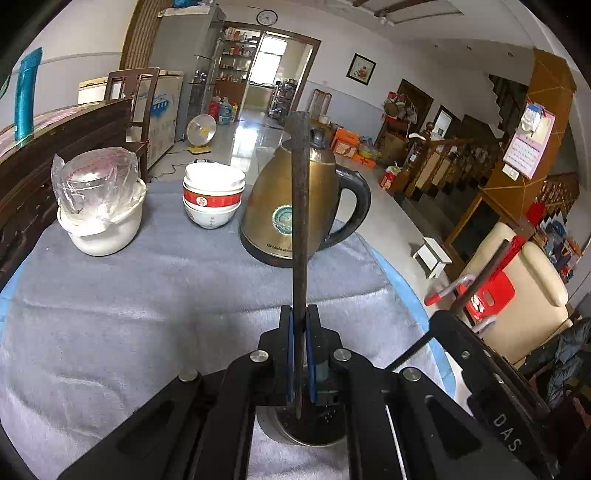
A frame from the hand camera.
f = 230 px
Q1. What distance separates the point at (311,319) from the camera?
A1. Looking through the camera, the point at (311,319) is about 10.3 centimeters away.

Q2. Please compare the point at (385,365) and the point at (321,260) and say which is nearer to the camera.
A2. For the point at (385,365) versus the point at (321,260), closer to the camera is the point at (385,365).

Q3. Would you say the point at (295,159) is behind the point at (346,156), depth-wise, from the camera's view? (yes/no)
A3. No.

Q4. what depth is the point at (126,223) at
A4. Measured from the camera, the point at (126,223) is 28.9 centimeters away.

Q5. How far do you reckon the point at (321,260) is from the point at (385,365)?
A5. The actual distance between the point at (321,260) and the point at (385,365) is close to 24.0 centimeters.

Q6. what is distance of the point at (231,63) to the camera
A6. The point at (231,63) has a depth from the camera of 293.4 centimeters.

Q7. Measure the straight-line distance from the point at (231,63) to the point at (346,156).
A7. The actual distance between the point at (231,63) and the point at (346,156) is close to 283.2 centimeters.

